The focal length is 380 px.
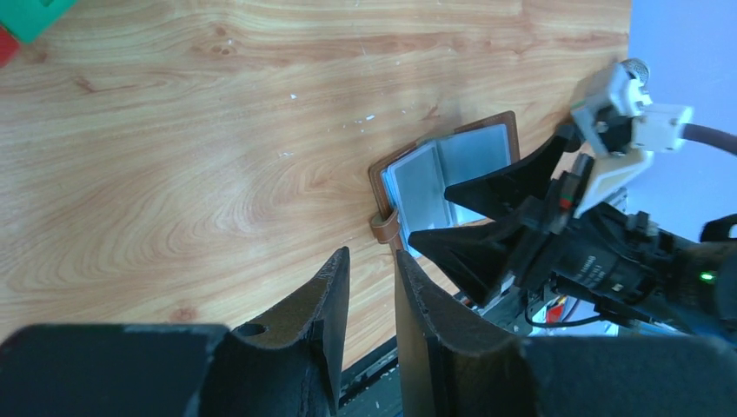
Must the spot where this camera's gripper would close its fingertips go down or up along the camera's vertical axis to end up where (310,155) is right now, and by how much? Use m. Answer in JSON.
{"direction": "up", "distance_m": 0.060}

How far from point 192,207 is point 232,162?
0.04 m

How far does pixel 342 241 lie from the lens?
1.019 ft

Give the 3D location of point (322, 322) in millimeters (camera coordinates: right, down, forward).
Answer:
(-11, 23, 77)

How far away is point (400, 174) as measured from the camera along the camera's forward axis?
323mm

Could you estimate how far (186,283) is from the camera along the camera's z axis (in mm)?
235

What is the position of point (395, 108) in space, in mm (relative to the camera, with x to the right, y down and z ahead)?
(18, -90, 323)

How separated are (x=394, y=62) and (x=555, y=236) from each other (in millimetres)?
188

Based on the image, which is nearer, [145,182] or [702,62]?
[145,182]

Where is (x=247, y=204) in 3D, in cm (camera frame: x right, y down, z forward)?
(-8.6, -0.5, 25.2)

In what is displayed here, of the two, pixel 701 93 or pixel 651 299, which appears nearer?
pixel 651 299

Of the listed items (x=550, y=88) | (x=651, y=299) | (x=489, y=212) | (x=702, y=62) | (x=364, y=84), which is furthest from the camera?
(x=702, y=62)

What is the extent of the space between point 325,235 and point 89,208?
5.99 inches

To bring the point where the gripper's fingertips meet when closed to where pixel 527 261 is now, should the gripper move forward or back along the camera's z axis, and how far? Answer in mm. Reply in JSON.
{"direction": "forward", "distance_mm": 84}

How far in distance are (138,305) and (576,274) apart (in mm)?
274

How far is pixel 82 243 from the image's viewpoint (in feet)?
0.65

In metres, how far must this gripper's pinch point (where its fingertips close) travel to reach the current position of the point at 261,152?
0.14

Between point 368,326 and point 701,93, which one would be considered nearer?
point 368,326

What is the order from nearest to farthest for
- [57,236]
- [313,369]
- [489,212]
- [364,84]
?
[313,369] → [57,236] → [364,84] → [489,212]

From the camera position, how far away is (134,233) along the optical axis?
21.2 centimetres

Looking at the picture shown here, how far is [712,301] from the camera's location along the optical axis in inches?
6.88

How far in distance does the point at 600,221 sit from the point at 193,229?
0.832ft

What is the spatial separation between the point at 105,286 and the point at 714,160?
858 millimetres

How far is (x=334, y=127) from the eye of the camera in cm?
28.6

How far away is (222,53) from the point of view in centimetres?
22.6

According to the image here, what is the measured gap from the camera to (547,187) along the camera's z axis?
0.972 feet

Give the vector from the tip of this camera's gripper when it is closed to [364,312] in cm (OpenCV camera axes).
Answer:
(-0.8, 7.3, 19.1)
